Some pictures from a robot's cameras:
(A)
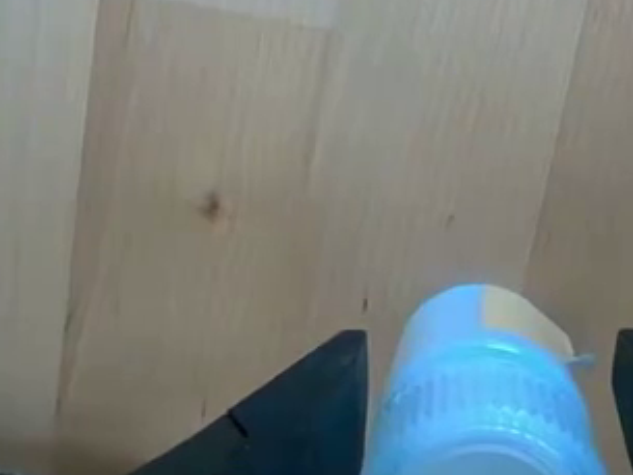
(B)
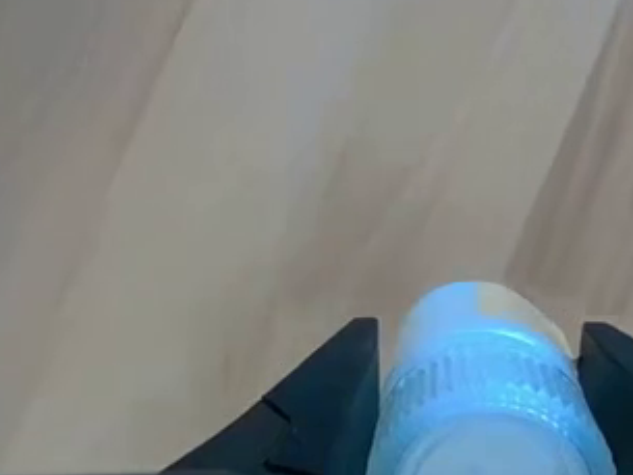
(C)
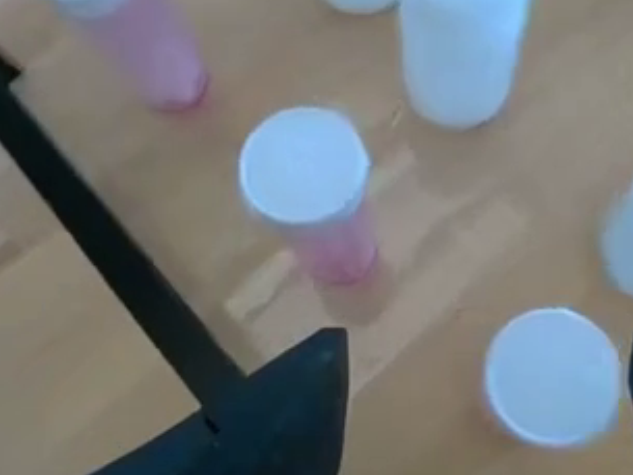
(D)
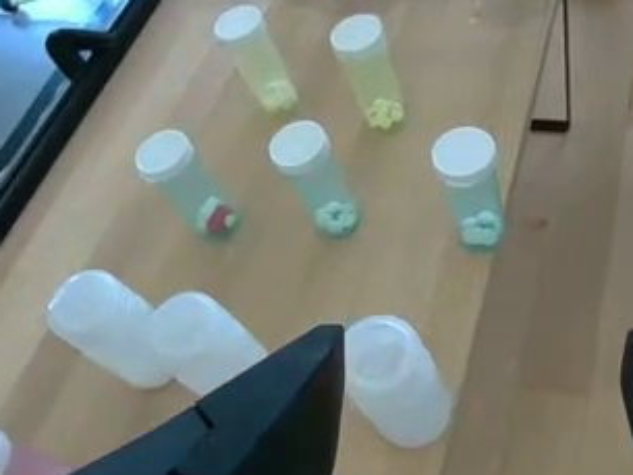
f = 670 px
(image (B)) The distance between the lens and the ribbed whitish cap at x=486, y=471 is 0.08 m.
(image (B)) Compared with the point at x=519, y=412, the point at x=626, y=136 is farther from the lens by 0.08 m.
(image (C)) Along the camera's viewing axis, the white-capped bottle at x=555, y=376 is 0.12 m out.
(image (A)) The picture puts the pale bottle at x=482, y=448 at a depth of 0.08 m.
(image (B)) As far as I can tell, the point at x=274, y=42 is 0.16 m from the camera.
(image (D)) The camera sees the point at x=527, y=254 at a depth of 0.46 m.
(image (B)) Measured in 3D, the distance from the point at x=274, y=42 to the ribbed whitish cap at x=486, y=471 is 0.12 m.
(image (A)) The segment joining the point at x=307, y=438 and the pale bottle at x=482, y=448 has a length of 0.02 m.
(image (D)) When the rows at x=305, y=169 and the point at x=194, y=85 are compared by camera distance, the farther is the point at x=194, y=85.
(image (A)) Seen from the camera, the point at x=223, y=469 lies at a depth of 0.06 m.
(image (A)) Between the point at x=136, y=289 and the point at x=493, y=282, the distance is 0.07 m.
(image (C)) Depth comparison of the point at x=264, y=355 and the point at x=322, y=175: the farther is the point at x=264, y=355.
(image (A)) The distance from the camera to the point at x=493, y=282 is 0.13 m.
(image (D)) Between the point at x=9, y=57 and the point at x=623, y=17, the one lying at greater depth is the point at x=9, y=57.
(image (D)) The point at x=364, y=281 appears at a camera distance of 0.33 m.
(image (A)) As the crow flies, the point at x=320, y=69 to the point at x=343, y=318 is 0.05 m.
